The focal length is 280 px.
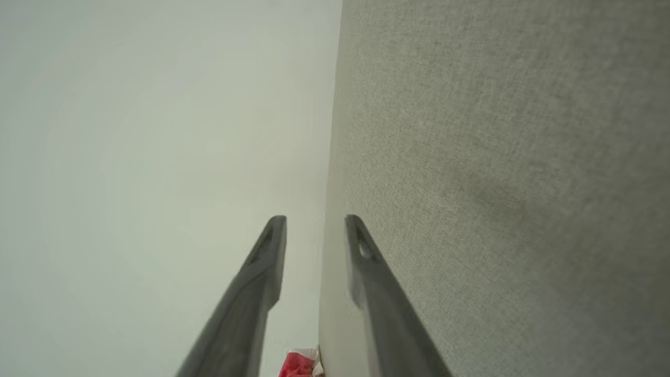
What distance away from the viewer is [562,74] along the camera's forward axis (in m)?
0.091

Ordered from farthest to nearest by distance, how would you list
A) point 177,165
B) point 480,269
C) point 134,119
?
point 177,165, point 134,119, point 480,269

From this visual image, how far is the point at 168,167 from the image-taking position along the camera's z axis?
55.2cm

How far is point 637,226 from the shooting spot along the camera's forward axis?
7.6cm

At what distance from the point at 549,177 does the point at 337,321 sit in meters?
0.351

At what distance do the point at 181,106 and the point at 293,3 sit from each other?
0.866ft

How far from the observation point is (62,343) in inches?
24.38

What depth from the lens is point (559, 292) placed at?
98 millimetres

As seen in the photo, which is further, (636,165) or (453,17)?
(453,17)

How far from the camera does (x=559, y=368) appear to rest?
3.85 inches

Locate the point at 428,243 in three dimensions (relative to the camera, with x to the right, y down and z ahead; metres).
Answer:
(0.053, 0.031, 0.161)

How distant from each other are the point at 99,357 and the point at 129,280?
0.688 ft

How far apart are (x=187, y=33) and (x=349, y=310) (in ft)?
1.587

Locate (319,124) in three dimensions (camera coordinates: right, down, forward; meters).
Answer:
(-0.032, -0.127, 0.565)

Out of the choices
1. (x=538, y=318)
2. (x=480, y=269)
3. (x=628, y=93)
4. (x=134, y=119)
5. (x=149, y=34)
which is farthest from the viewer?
(x=134, y=119)

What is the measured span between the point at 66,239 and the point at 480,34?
2.764 ft

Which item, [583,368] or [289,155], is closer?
[583,368]

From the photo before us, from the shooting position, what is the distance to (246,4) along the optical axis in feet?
1.440

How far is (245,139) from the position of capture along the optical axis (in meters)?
0.552

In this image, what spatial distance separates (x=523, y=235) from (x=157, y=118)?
577 mm

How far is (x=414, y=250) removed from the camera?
0.174m

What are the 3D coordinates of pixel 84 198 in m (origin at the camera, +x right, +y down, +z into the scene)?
(-0.525, 0.021, 0.555)

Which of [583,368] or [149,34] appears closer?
[583,368]
